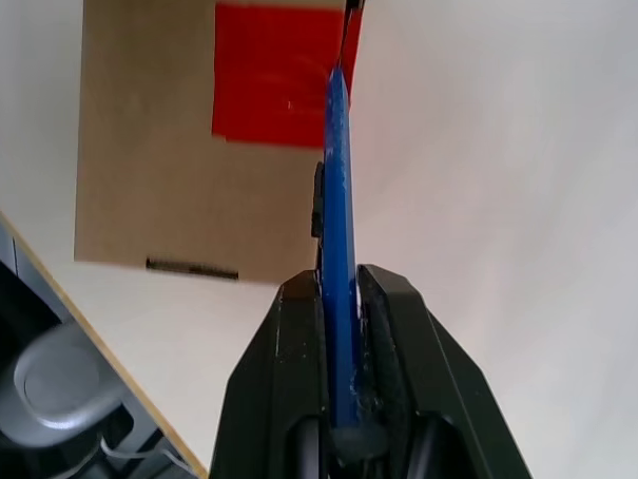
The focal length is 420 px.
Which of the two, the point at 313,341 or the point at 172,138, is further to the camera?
the point at 172,138

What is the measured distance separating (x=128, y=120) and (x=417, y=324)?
11.0 centimetres

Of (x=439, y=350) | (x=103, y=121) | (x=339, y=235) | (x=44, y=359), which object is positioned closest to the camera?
(x=439, y=350)

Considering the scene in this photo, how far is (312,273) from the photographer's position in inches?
3.42

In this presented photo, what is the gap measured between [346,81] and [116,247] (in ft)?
0.298

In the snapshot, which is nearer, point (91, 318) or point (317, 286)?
point (317, 286)

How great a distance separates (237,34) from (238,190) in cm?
4.7

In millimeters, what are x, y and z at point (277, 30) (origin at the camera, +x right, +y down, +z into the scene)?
(-12, -64, 126)

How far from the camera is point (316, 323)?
0.070 m

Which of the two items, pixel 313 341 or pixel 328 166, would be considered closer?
pixel 313 341

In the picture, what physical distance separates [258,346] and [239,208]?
0.239 ft

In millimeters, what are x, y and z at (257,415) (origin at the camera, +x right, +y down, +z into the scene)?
(-9, 25, 58)

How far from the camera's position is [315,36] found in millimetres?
126

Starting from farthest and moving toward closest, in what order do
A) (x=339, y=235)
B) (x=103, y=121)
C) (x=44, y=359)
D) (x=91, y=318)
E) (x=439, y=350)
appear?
(x=44, y=359)
(x=91, y=318)
(x=103, y=121)
(x=339, y=235)
(x=439, y=350)

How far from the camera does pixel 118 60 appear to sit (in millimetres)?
127

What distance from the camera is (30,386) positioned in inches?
13.45

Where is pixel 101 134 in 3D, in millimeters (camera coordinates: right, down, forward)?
(-69, -33, 131)

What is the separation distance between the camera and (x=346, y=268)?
82mm

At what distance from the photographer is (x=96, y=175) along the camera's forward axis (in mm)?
132

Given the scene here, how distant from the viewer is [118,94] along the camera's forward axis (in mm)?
129

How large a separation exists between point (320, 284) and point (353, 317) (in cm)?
1.0

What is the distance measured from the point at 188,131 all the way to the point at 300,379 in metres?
0.096

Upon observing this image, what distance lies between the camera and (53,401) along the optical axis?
0.345 m
